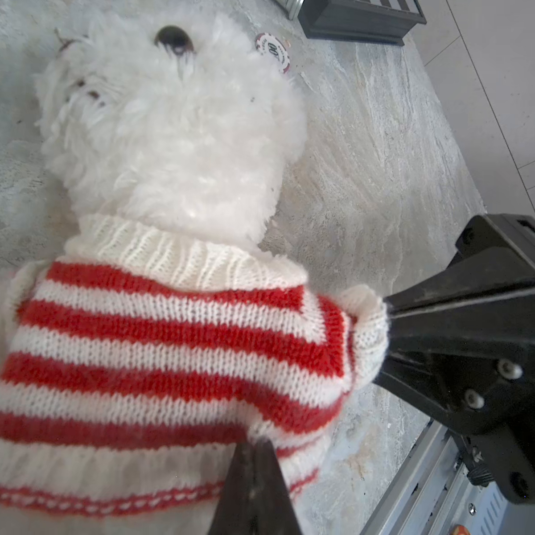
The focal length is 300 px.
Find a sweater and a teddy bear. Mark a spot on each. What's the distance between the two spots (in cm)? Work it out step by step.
Sweater: at (180, 351), depth: about 9.4 cm
Teddy bear: at (150, 350), depth: about 9.2 cm
Offset in the image plane: about 0.9 cm
Depth offset = 9.4 - 9.2 = 0.2 cm
Straight-line distance = sqrt(offset in the image plane^2 + depth offset^2) = sqrt(0.9^2 + 0.2^2) = 0.9 cm
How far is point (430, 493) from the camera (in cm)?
28.7
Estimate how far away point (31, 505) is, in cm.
8.1
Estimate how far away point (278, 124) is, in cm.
14.2
